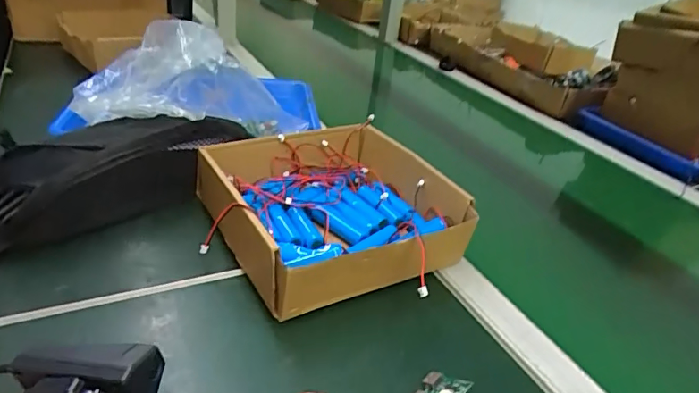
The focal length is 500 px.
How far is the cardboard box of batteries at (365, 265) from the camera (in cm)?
50.2
